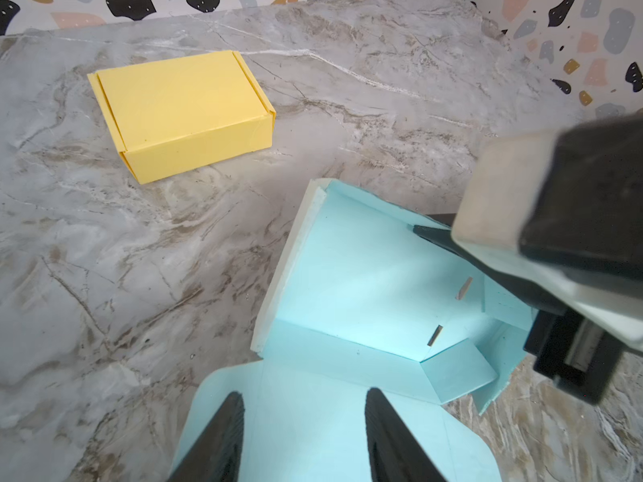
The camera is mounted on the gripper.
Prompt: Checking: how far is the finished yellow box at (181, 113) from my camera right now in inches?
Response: 10.3 inches or so.

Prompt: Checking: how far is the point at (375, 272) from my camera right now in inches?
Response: 7.7 inches or so.

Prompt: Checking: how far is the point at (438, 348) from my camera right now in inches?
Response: 8.9 inches or so.

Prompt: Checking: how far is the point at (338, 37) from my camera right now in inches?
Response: 17.6 inches or so.

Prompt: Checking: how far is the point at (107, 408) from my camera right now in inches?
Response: 7.4 inches or so.

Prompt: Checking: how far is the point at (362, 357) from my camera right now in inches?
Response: 8.0 inches or so.

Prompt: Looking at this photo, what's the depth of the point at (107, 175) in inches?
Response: About 10.4 inches.

